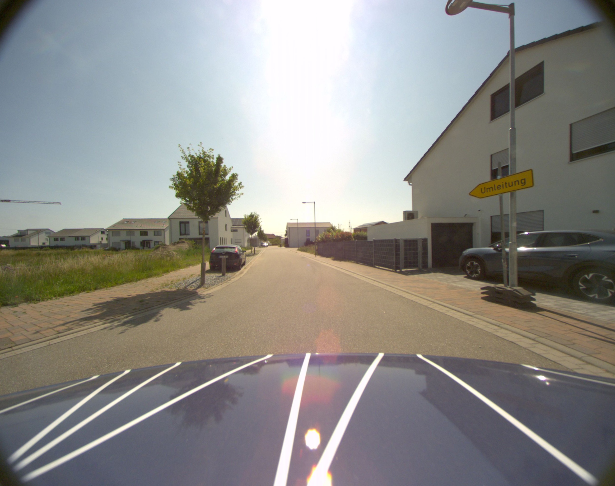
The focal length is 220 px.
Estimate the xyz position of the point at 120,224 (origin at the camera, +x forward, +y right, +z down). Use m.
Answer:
(59.64, -51.87, -5.83)

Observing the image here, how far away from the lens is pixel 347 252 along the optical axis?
15.9 metres

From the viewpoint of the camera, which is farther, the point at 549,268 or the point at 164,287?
the point at 164,287

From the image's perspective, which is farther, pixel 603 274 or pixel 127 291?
pixel 127 291

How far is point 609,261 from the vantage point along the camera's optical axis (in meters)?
4.34

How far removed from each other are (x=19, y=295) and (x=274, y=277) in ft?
25.8

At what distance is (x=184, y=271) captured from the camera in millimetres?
12804

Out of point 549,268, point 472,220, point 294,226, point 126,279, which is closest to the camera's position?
point 549,268

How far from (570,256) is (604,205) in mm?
3973

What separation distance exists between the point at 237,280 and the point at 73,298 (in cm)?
527

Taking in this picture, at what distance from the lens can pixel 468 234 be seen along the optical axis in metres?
10.7

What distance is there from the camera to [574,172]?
733cm

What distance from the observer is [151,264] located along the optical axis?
39.5ft

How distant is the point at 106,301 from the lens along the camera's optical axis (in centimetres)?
665

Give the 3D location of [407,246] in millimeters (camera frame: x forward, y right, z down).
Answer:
(9801, 4503, 37)

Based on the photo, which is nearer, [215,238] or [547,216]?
[547,216]

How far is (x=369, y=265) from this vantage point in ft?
40.5

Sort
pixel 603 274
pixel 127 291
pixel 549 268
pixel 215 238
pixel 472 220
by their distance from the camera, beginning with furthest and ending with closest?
pixel 215 238
pixel 472 220
pixel 127 291
pixel 549 268
pixel 603 274

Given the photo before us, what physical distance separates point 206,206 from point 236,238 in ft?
182

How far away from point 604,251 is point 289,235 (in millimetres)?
63634

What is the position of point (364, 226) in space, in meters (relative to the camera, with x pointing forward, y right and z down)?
(77.88, 19.93, -6.98)

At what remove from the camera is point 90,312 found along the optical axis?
18.4 ft

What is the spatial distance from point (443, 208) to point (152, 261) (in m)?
18.9
